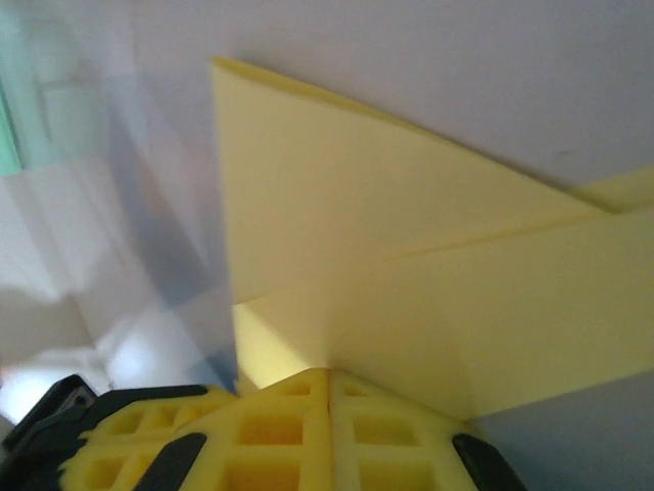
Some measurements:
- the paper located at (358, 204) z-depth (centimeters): 7
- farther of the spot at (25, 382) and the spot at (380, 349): spot at (25, 382)
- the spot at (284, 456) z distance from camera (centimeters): 6
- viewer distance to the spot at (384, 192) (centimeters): 6
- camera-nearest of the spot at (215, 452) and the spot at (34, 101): spot at (215, 452)
